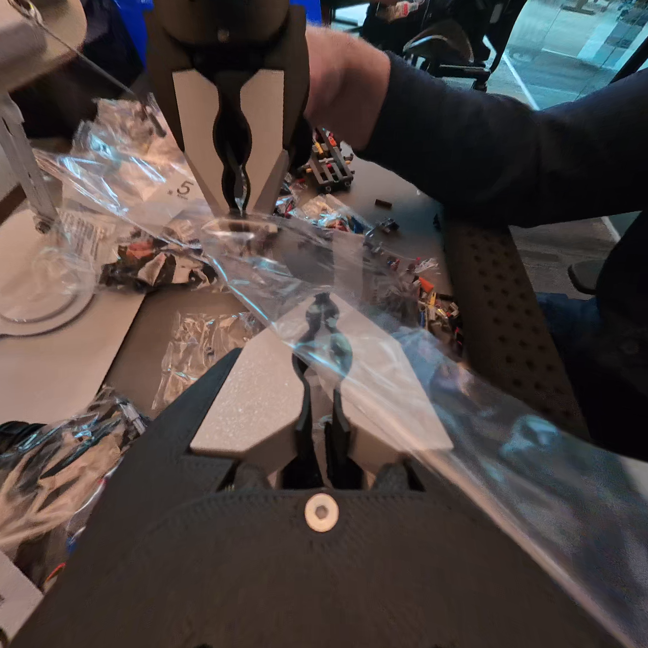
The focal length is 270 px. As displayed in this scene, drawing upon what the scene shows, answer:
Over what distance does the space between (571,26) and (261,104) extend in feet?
16.472

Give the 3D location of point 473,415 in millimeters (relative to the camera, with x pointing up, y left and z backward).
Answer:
(-24, -39, -71)

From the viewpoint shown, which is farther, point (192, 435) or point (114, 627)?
point (192, 435)

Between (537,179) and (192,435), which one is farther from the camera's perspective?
(537,179)

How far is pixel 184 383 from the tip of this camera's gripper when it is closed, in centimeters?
16.0

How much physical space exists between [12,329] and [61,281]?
5.4 cm

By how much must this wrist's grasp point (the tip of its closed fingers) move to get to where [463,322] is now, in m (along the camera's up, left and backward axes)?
(-0.013, -0.151, -0.143)

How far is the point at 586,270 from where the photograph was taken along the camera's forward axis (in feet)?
1.678

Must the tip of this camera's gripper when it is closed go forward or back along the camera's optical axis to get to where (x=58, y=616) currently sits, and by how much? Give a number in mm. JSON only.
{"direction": "back", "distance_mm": 111}

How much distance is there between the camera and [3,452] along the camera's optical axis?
6.84 inches

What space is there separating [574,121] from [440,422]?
1.297ft

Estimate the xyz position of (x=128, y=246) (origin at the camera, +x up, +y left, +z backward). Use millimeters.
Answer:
(77, 194, -270)

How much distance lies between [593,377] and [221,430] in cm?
41.2

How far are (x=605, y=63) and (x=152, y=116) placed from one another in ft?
15.663

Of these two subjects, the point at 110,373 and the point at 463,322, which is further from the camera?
the point at 463,322

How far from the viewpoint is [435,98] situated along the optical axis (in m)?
0.262

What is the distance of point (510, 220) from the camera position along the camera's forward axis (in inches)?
13.60

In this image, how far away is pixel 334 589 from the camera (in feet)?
0.134

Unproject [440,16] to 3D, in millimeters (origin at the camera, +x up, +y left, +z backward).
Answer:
(1616, -614, -1428)

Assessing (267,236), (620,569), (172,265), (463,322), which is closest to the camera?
(620,569)

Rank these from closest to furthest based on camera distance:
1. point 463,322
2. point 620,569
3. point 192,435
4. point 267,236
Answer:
point 620,569 < point 192,435 < point 267,236 < point 463,322

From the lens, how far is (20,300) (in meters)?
0.242

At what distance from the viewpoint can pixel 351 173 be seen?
0.384m

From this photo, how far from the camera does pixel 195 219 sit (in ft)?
0.954

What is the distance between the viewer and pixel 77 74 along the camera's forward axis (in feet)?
1.195

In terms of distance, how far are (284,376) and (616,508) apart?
72mm

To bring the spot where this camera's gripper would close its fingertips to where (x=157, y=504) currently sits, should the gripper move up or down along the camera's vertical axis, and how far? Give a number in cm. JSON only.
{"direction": "down", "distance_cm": 5.1}
